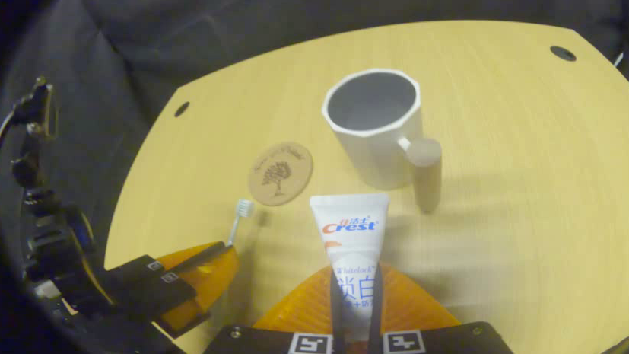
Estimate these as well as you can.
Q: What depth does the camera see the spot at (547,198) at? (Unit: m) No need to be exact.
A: 0.16 meters.
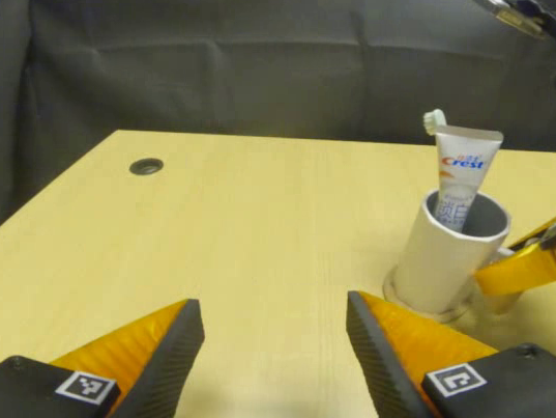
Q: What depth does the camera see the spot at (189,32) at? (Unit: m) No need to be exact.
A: 0.66 meters.
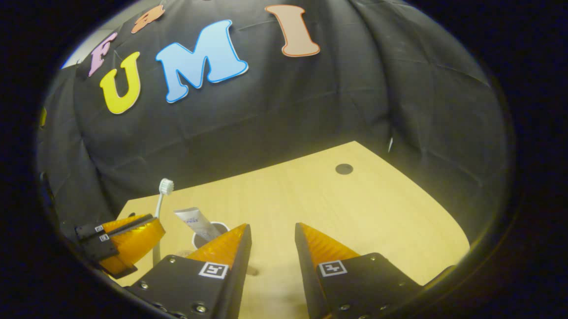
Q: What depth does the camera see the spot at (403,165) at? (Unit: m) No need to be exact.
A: 0.53 meters.
